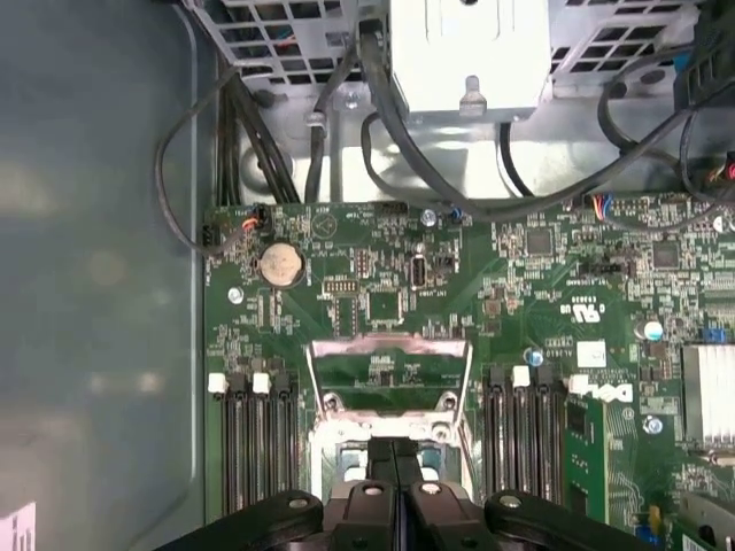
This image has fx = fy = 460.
**Question:** How much more depth does the cpu cover seen at 431,347 have than pixel 28,445 (cm)? Reply in plain English.
**Answer:** The cpu cover seen at 431,347 sits deeper in the scene than pixel 28,445, by 9.6 cm.

**Question:** Roughly how much farther back than pixel 125,379 is pixel 633,64 (cm)? Reply in plain English.
**Answer:** Depth-wise, pixel 633,64 exceeds pixel 125,379 by 4.1 cm.

**Question:** checking depth order, pixel 269,512 or pixel 388,302 nearer the camera? Reply in plain English.
**Answer:** In the depth comparison of pixel 269,512 and pixel 388,302, the closer one is pixel 269,512.

**Question:** Depth reading at pixel 173,289 (cm)? Reply in plain English.
**Answer:** Pixel 173,289 lies at roughly 20.0 cm from the camera.

